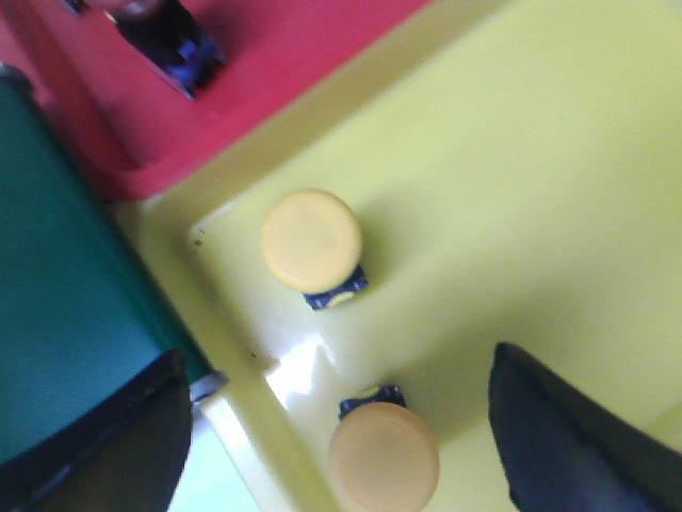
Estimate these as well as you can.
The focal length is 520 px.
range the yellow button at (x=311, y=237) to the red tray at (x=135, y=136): 14.5 centimeters
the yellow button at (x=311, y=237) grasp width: 3.8 centimeters
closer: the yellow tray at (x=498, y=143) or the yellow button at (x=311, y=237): The yellow button
